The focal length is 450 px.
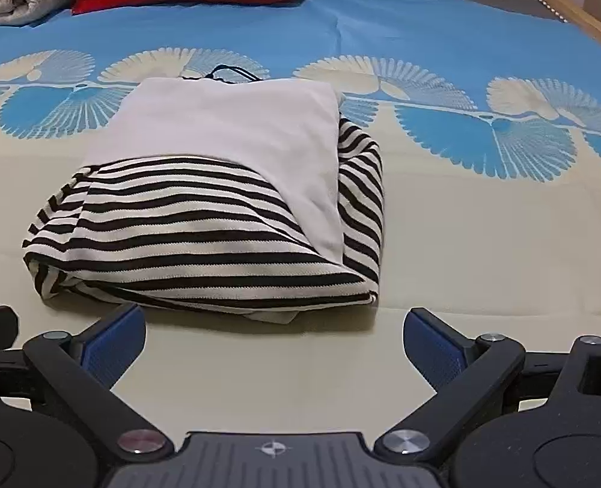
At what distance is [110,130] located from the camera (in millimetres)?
399

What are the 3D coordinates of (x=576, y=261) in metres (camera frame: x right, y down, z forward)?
(0.272, 0.023, 0.380)

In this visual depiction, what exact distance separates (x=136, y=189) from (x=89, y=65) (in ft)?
1.612

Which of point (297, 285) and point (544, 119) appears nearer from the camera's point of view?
point (297, 285)

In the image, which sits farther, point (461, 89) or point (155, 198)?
point (461, 89)

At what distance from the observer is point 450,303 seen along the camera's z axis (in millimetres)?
347

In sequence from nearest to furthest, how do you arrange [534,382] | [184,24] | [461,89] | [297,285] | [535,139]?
[534,382], [297,285], [535,139], [461,89], [184,24]

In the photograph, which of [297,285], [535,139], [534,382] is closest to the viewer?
[534,382]

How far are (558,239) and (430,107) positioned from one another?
0.270 m

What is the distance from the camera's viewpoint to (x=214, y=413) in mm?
274

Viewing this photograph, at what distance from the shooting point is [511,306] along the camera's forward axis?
345 mm

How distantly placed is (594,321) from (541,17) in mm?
1052

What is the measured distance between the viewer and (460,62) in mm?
715

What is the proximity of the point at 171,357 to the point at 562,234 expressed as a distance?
387mm

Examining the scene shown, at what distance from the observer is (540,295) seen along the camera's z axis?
0.353 metres

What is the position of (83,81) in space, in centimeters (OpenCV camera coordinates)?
(-34.7, -25.6, 62.2)

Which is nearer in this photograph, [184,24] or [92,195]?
[92,195]

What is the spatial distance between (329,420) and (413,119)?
41.2 centimetres

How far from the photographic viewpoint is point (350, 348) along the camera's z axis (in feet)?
1.037

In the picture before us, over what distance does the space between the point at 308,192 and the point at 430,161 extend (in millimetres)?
198

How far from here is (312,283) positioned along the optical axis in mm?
304

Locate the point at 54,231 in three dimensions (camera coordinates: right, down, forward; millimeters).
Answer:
(-188, -7, 307)

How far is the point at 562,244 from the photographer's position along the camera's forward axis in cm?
39.8
